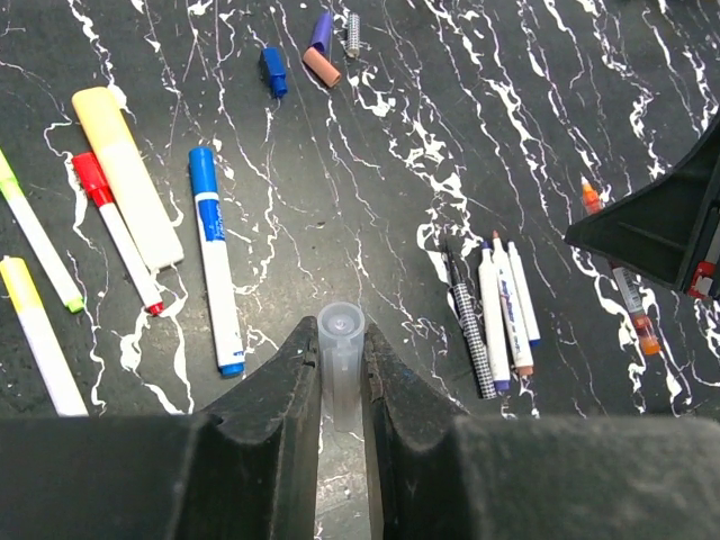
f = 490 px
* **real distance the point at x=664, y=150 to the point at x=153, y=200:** 48.9 centimetres
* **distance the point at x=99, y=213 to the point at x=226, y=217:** 7.6 centimetres
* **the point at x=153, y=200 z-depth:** 29.1 centimetres
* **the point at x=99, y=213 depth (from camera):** 29.0 centimetres
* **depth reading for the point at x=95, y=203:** 28.9 centimetres
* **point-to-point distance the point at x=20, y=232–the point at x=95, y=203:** 4.3 centimetres
